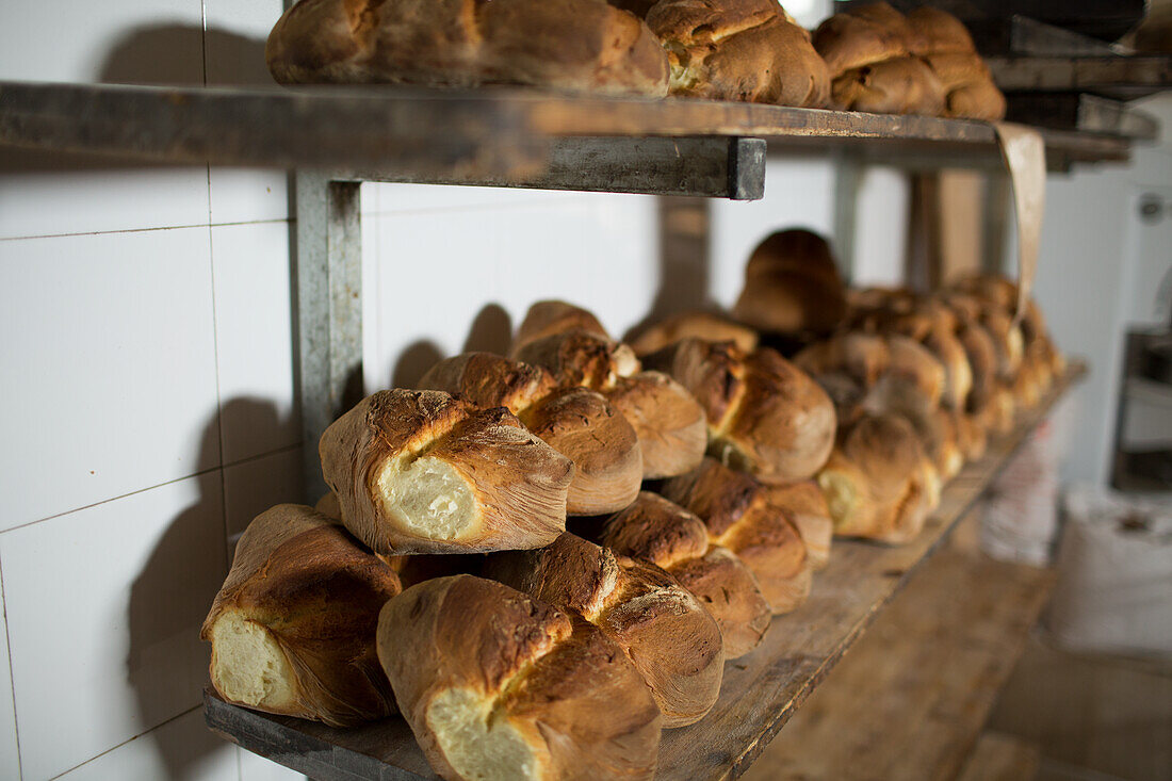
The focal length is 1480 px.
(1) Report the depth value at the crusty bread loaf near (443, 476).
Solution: 118.0 centimetres
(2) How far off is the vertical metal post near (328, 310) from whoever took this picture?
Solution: 141.1 centimetres
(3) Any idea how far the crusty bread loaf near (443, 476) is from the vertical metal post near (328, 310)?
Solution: 30.3 centimetres
